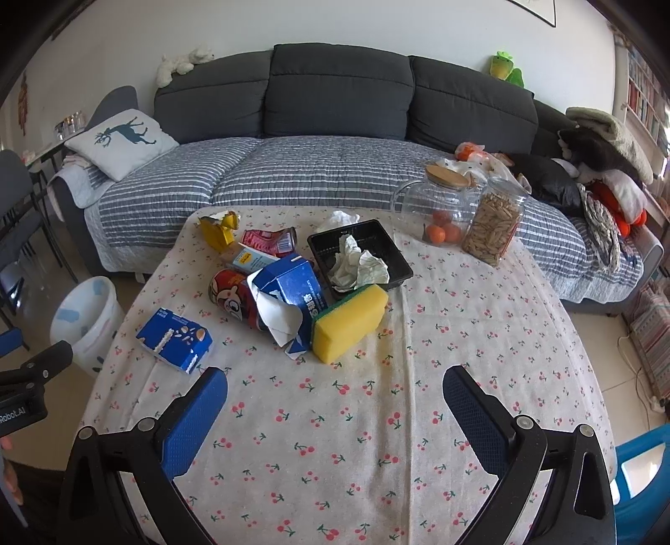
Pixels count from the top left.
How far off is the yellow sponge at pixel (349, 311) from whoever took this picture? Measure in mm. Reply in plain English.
The z-distance from the camera to the yellow sponge at pixel (349, 311) is 256mm.
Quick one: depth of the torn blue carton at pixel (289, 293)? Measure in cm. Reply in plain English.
The depth of the torn blue carton at pixel (289, 293) is 27cm.
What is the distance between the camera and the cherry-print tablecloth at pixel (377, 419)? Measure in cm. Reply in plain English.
Along the camera's viewing axis, the cherry-print tablecloth at pixel (377, 419) is 23cm out.
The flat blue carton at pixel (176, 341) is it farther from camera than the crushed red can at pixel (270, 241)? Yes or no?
No.
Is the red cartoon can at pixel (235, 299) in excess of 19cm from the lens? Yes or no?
Yes.
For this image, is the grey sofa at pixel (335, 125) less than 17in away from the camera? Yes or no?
No.
